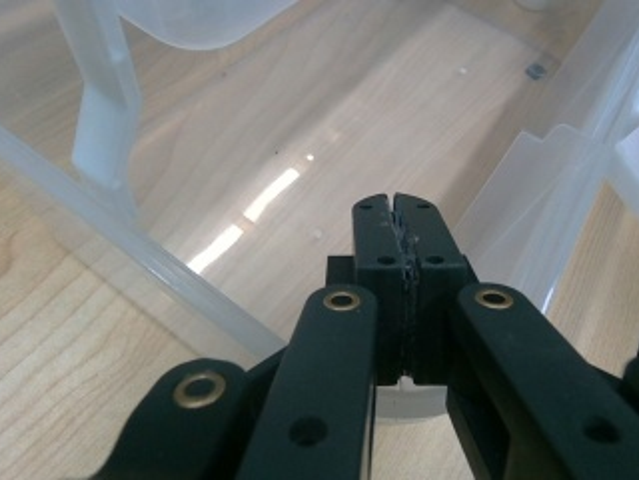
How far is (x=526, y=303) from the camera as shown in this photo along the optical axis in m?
0.072

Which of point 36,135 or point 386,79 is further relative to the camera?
point 386,79

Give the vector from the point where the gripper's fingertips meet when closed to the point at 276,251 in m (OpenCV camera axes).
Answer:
(-0.034, 0.010, 0.096)

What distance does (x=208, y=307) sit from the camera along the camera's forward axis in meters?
0.076

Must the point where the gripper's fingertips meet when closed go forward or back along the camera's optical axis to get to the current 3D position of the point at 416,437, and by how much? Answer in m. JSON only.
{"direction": "forward", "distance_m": 0.060}

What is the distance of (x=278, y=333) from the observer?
18.3 centimetres

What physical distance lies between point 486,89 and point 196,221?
0.660ft

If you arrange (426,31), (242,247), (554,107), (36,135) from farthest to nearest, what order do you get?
(426,31) → (554,107) → (36,135) → (242,247)

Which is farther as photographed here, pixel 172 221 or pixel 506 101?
pixel 506 101

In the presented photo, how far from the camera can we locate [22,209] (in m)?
0.203

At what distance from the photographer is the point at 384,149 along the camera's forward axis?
240 mm

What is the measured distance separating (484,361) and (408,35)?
28.6 cm

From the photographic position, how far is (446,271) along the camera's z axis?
0.082 meters

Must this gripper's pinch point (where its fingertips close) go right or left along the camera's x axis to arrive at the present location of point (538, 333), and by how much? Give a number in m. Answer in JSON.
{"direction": "right", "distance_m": 0.019}

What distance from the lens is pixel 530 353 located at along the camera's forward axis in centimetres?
6.0

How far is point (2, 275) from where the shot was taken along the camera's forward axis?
187mm

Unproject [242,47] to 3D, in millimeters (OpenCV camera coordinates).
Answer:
(-47, -118, 271)

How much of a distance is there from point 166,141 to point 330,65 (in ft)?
0.365

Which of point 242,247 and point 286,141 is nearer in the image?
point 242,247

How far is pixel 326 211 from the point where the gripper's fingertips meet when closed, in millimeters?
110

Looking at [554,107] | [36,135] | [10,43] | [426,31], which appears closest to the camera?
[36,135]

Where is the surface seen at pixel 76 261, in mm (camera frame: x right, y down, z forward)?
(-102, 9, 193)

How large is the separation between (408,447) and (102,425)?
113mm

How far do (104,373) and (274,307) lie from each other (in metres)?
0.068

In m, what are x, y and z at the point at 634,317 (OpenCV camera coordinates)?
(0.157, 0.039, 0.202)

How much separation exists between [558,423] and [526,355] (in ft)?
0.042

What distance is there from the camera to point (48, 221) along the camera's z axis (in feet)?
0.659
